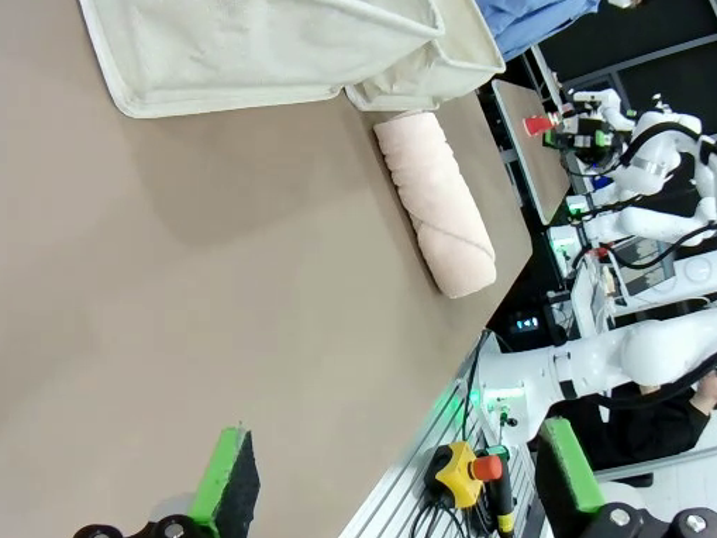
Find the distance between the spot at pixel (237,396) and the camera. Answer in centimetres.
~30.5 centimetres

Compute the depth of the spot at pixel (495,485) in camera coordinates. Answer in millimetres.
~823 millimetres

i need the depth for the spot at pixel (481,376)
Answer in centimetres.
~97.2 centimetres

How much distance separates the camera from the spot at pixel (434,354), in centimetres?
~53.6 centimetres

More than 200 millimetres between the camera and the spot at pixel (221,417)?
yes

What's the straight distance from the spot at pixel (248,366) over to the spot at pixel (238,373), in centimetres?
~1.0 centimetres

